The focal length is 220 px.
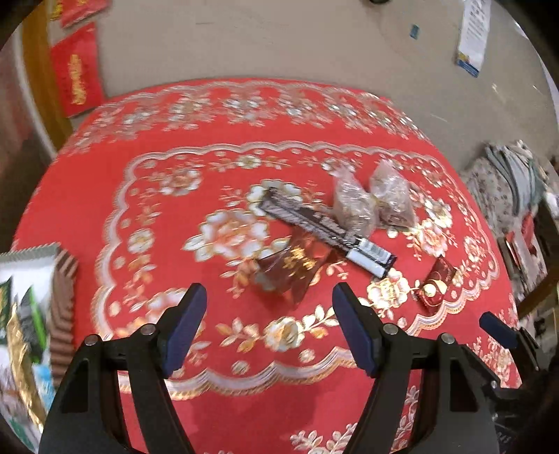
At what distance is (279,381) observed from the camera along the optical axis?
134 mm

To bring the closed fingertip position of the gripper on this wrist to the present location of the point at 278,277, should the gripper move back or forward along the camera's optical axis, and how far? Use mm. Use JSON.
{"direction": "forward", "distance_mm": 26}

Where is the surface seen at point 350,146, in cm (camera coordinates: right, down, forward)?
(12.8, -13.1, 30.5)

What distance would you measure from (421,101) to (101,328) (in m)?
0.950

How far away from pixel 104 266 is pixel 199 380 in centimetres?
13.6

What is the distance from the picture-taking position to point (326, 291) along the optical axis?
17.8 cm

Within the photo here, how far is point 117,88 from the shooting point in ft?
1.221

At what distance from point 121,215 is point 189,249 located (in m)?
0.095

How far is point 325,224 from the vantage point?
19.6 centimetres

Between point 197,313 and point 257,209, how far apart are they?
13.8cm

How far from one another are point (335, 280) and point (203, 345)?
0.126 m

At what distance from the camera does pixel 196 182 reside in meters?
0.229

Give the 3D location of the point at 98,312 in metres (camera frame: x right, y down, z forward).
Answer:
(-0.154, 0.076, 0.139)

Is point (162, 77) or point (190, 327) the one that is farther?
point (162, 77)

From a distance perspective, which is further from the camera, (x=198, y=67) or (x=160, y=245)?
(x=198, y=67)

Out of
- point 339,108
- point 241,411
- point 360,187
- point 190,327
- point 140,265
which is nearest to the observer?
point 190,327

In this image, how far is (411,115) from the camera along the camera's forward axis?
566mm

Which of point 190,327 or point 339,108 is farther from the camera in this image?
point 339,108

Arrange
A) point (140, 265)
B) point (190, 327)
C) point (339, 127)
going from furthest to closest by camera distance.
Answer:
1. point (339, 127)
2. point (140, 265)
3. point (190, 327)

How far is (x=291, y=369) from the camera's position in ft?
0.457

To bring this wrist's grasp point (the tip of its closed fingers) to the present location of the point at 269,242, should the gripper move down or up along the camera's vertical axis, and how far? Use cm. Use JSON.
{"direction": "up", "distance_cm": 2.3}

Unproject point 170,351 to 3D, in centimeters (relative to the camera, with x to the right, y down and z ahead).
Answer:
(-3.6, 4.5, 6.4)

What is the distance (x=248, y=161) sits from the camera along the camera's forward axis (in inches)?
10.11

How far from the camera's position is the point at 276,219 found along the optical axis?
0.700 ft

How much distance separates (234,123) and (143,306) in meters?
0.280

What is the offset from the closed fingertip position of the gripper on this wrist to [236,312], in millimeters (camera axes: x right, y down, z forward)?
(-25, 31, 30)

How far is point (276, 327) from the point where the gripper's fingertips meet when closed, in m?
0.050
